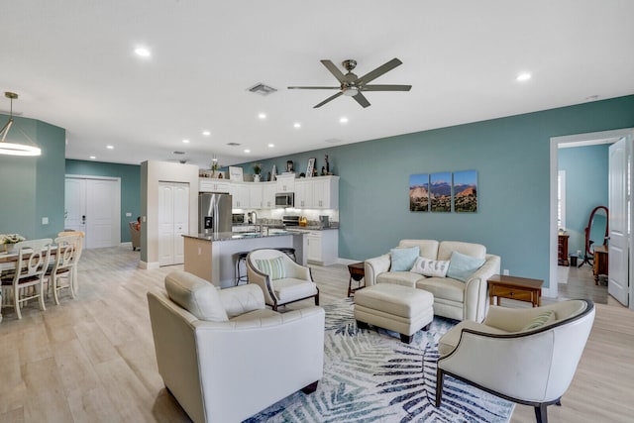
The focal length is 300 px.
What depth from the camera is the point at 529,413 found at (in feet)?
6.73

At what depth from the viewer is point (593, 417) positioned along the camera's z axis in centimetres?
200

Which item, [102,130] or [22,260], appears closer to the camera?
[22,260]

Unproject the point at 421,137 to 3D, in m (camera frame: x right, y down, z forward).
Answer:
(2.10, -1.49, 5.96)

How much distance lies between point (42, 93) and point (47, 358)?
133 inches

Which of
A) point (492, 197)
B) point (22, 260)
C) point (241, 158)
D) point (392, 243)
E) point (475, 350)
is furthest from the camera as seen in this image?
point (241, 158)

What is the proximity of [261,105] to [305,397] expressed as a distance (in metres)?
3.83

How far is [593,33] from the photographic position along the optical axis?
260 cm

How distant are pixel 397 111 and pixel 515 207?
252cm

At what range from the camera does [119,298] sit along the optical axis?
459 cm

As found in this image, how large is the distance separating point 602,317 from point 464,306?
6.75ft

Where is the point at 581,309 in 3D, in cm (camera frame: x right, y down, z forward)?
(161, 60, 181)

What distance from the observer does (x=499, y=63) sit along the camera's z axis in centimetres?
316

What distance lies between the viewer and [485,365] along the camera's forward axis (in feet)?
6.12

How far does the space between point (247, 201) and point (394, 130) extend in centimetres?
484

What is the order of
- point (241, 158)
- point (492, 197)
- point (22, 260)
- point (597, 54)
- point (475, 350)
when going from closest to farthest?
1. point (475, 350)
2. point (597, 54)
3. point (22, 260)
4. point (492, 197)
5. point (241, 158)

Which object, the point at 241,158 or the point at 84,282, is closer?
the point at 84,282

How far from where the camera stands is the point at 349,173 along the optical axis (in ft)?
23.5

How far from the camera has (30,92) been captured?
393 cm

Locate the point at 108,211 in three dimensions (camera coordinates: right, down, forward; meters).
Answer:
(-7.19, 0.00, 10.24)

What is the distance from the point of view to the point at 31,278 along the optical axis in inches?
156

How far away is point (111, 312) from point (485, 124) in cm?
649

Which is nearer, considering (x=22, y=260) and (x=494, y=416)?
(x=494, y=416)
